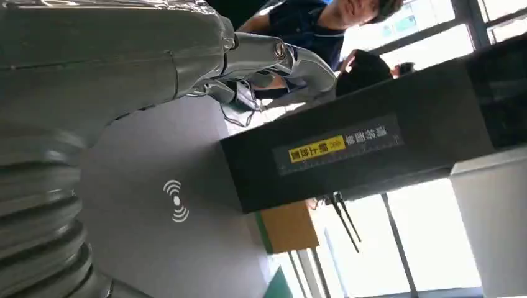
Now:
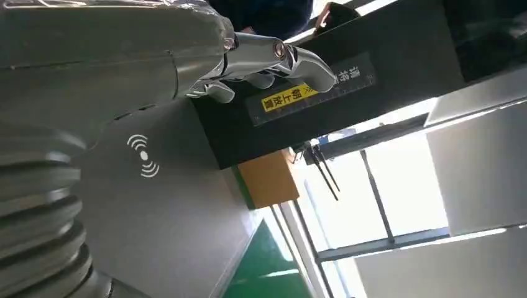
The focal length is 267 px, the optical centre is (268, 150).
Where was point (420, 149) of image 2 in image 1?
[446, 198]
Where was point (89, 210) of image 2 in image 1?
[126, 255]
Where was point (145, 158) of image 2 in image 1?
[177, 203]
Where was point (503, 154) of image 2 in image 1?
out of view
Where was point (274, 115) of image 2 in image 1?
[300, 166]
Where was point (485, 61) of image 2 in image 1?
[514, 129]
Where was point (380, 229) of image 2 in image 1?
[401, 281]
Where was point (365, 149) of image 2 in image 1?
[388, 193]
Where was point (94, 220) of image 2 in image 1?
[129, 265]
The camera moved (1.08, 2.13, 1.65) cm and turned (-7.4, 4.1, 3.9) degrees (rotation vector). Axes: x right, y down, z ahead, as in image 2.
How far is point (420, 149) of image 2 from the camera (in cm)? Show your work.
Same point in image 1: (446, 198)
Lens distortion: small
With the camera's turn undone = (446, 198) rotated by (7.4, -4.1, -3.9) degrees = (419, 151)
Parallax in y = 151 - 149 = 2 px, too small to triangulate
Depth ≈ 257.1 cm
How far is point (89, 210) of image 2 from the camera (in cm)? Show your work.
Same point in image 1: (126, 255)
Lens distortion: small
With the camera's turn undone = (126, 255) rotated by (7.4, -4.1, -3.9) degrees = (114, 230)
Parallax in x = 114 - 89 = 25 px
Pixels from centre = 114 - 268 = -154 px
Depth = (focal length * move right - pixels from centre * move ahead) / parallax = (267 * 1.08 - (-154) * 1.65) / 25 = (288.36 - (-254.1)) / 25 = 542.46 / 25 = 21.7 cm
